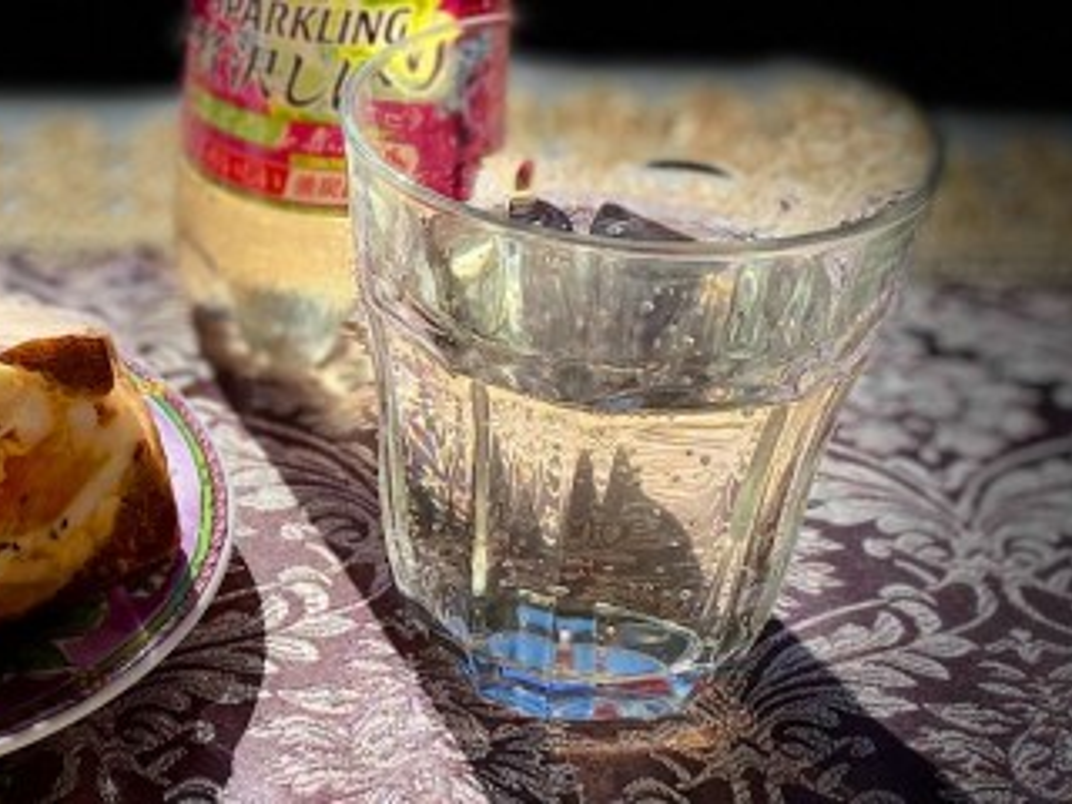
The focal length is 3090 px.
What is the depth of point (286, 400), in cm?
61.6
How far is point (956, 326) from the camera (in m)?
0.663
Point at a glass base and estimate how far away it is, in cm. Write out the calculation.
Pixel: (584, 688)
Opposite edges: (467, 671), (691, 695)
Span in pixels = √((691 − 467)² + (695 − 671)²) = 225 px
True span ≈ 3.8 cm
Depth = focal length × true span / span in pixels = 3090 × 3.8 / 225 = 52.2 cm
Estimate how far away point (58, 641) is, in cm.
50.5
